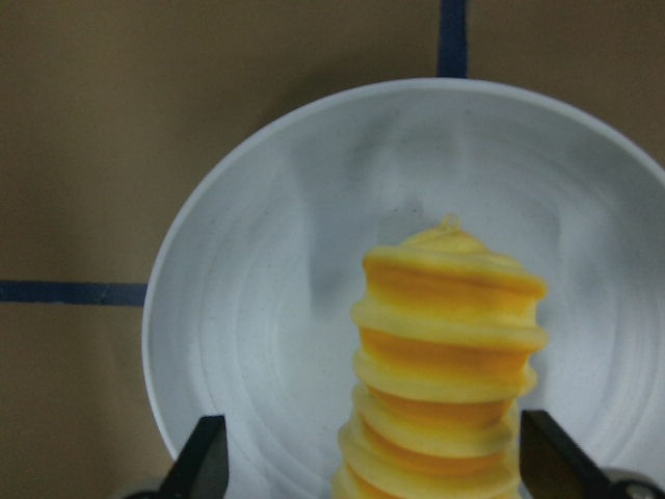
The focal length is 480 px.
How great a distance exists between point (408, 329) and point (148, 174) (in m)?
0.12

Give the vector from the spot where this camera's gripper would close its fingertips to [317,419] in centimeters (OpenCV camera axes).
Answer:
(-1.9, 1.4, 4.5)

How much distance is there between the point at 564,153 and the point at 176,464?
151mm

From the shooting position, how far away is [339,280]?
0.19 m

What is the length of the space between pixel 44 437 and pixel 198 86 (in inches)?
7.12

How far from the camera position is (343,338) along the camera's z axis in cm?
19.4

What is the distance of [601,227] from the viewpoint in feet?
0.56

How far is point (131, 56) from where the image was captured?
0.18 meters

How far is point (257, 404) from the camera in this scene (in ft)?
0.67

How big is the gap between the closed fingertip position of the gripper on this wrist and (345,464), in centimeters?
1.9

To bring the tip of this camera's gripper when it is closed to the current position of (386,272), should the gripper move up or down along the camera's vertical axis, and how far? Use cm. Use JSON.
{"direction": "up", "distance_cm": 5.0}

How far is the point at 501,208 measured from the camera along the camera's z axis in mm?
172

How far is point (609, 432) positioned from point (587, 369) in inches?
1.18

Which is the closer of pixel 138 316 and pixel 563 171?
pixel 563 171

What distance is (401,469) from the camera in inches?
5.75

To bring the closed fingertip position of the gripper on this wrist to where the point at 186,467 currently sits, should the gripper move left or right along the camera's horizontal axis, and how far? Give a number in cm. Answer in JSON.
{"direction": "left", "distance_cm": 4.6}

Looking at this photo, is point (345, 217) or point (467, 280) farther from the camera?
point (345, 217)

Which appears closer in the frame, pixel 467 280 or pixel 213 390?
pixel 467 280

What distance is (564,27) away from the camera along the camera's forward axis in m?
0.16

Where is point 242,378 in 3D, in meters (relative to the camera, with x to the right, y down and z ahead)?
(-0.038, 0.053, 0.199)

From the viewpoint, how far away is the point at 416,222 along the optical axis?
0.18 metres

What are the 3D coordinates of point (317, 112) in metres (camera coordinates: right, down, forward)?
(-0.005, -0.041, 0.146)

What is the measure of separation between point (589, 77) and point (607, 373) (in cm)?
11.0

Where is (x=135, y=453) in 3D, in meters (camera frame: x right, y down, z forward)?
(-0.093, 0.095, 0.224)

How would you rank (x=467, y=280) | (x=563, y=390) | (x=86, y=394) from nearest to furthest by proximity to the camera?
1. (x=467, y=280)
2. (x=563, y=390)
3. (x=86, y=394)

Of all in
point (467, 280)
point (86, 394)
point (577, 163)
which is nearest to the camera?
point (467, 280)

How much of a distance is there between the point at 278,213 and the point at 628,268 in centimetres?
12.8
